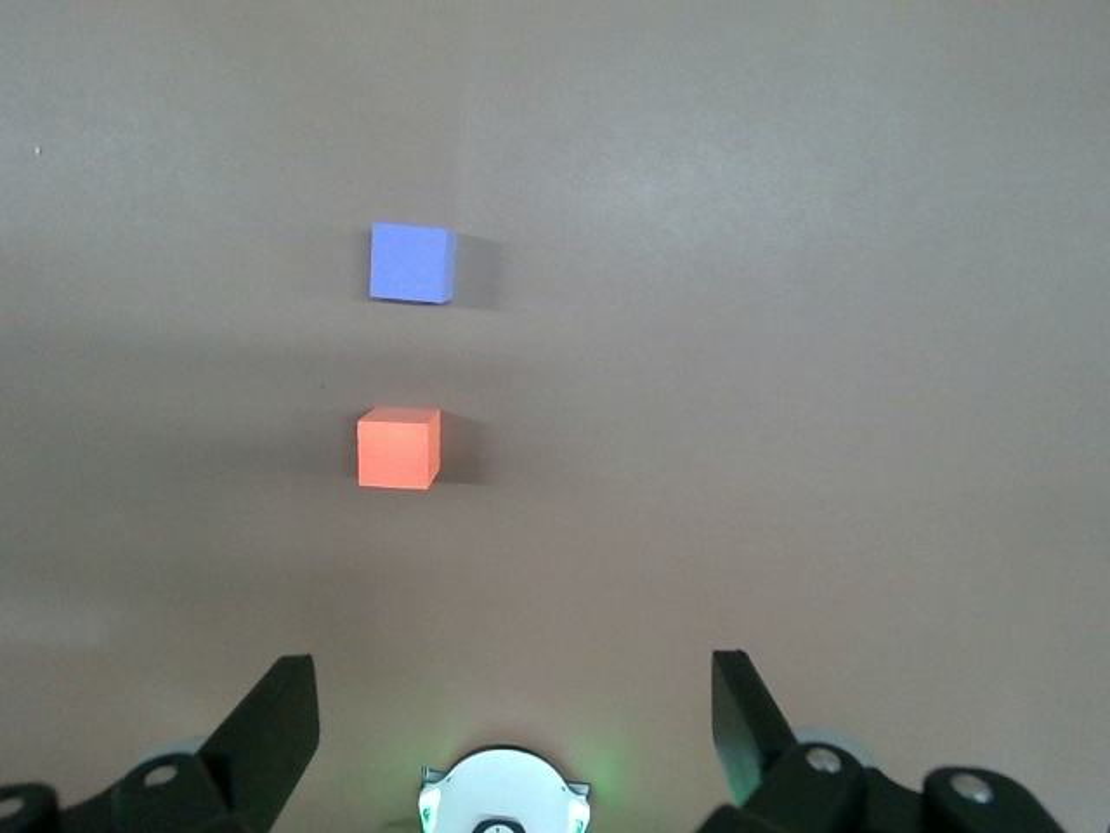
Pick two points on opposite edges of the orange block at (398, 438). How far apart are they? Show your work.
Actual span ≈ 7.2 cm
Endpoints: (398, 408), (398, 488)
Apparent span = 488 - 408 = 80 px
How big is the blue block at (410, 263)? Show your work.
Actual span ≈ 6.6 cm
Endpoints: (372, 261), (453, 266)
Apparent span = sqrt((453 - 372)^2 + (266 - 261)^2) = 81 px
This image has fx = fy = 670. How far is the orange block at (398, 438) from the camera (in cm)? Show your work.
Depth = focal length * actual span / apparent span = 670 * 7.2 / 80 = 60.3 cm
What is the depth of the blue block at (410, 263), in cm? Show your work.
Depth = focal length * actual span / apparent span = 670 * 6.6 / 81 = 54.6 cm
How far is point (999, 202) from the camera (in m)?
0.589
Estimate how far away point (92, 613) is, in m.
0.697
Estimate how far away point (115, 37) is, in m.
0.564
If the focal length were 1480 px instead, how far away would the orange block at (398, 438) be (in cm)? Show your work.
Depth = focal length * actual span / apparent span = 1480 * 7.2 / 80 = 133.2 cm
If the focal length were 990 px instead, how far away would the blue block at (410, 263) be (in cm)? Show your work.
Depth = focal length * actual span / apparent span = 990 * 6.6 / 81 = 80.7 cm
